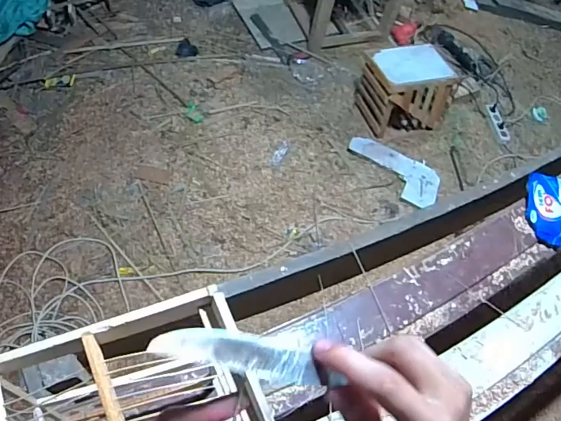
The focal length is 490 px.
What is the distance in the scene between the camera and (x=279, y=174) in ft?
5.166

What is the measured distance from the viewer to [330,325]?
73.7 cm

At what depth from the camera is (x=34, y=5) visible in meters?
1.768

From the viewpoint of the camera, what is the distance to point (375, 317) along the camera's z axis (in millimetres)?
764

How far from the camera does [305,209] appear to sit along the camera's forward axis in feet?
5.053

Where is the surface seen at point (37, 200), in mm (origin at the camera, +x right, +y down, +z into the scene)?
(-764, -33, 1408)

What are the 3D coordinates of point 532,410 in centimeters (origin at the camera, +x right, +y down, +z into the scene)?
(69.1, 50.0, 108.1)

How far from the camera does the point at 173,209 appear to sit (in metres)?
1.460

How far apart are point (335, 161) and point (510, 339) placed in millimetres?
973

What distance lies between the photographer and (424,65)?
1564 mm

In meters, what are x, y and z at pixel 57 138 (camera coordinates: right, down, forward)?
(-0.770, -0.256, 1.564)

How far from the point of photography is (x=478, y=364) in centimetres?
75.5

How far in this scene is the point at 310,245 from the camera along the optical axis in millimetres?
1461
